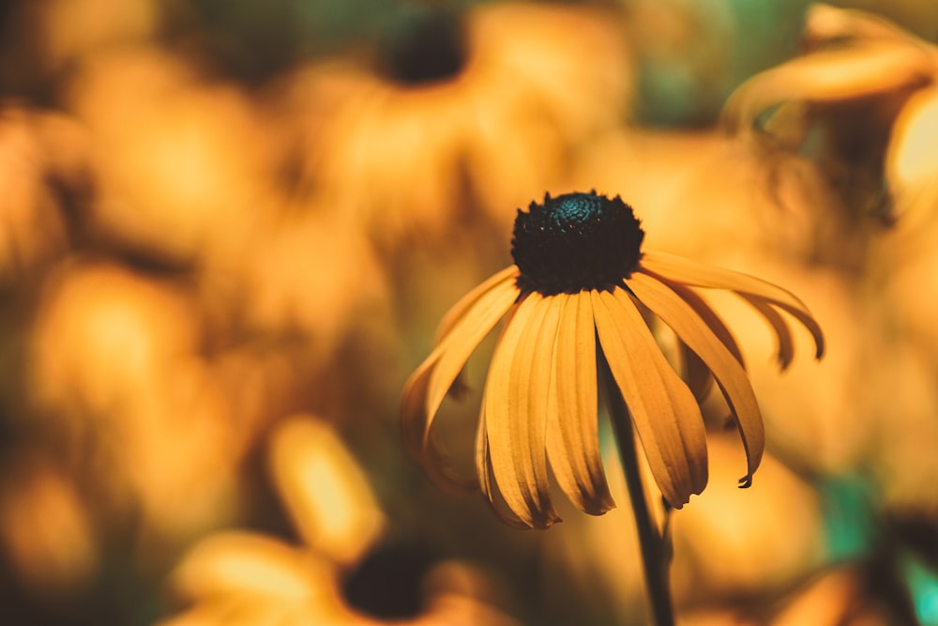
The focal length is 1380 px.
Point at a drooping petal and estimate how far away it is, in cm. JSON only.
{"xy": [521, 410], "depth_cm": 17.0}
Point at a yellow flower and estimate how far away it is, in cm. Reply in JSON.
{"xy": [563, 350], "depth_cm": 17.2}
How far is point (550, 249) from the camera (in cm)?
18.1
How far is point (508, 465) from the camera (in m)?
0.169
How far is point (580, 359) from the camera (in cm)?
17.0
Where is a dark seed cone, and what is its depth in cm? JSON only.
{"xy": [576, 243], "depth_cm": 17.9}
